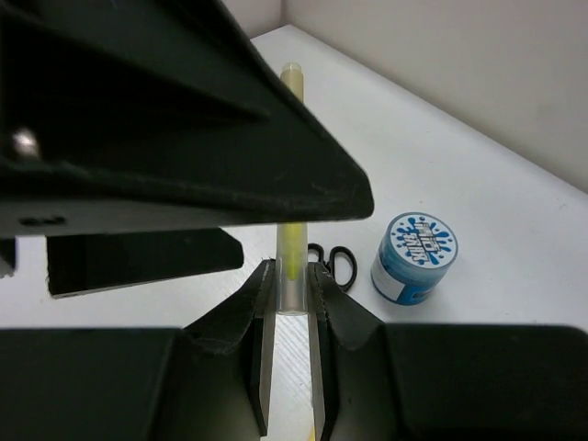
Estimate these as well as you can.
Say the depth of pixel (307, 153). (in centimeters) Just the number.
8.6
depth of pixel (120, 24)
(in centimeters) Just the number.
6.6
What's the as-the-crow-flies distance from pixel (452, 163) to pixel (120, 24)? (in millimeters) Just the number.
488
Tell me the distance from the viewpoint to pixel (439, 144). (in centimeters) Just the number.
50.7
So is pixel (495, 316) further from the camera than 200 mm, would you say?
yes
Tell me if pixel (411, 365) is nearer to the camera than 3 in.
yes
